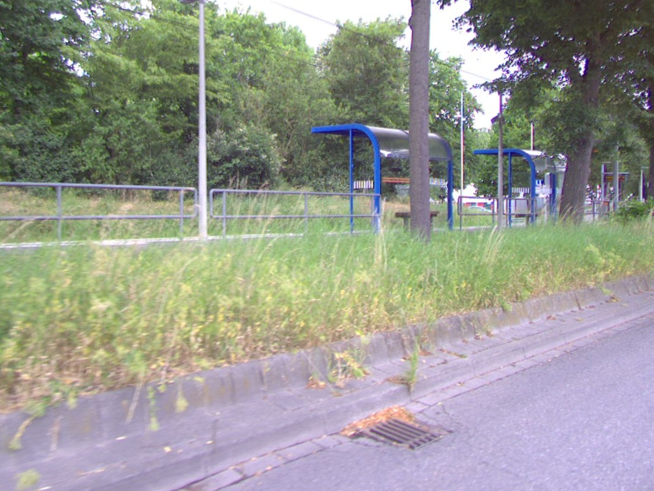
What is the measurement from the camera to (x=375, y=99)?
3296 cm

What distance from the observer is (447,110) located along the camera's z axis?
44521mm

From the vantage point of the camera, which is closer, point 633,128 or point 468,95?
point 633,128

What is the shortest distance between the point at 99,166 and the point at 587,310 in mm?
17971

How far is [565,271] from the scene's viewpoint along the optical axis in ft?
28.8

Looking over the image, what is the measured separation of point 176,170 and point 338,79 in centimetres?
1189

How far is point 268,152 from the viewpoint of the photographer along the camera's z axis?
26.0m

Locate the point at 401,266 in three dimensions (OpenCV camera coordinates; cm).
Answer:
(75, 20, 630)

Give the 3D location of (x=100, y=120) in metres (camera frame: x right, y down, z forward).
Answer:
(-8.59, -4.53, 21.33)

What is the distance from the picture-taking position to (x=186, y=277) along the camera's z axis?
4.68m

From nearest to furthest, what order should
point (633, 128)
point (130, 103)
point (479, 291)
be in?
1. point (479, 291)
2. point (633, 128)
3. point (130, 103)

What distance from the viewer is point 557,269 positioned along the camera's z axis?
8.28 meters

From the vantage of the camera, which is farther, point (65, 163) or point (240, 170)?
point (240, 170)

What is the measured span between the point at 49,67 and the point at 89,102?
5.56 meters

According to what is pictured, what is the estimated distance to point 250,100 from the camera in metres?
27.0

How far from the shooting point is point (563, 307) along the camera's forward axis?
8.09m

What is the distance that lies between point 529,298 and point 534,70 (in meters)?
7.09

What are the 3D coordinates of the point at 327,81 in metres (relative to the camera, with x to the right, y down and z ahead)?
(-0.04, -8.71, 32.39)

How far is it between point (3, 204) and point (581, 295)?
632 inches

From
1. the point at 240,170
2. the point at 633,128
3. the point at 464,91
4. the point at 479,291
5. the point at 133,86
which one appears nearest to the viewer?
the point at 479,291

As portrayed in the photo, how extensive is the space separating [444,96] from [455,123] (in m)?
2.87

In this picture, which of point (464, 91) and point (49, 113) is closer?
point (49, 113)

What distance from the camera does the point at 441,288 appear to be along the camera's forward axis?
6.54 meters
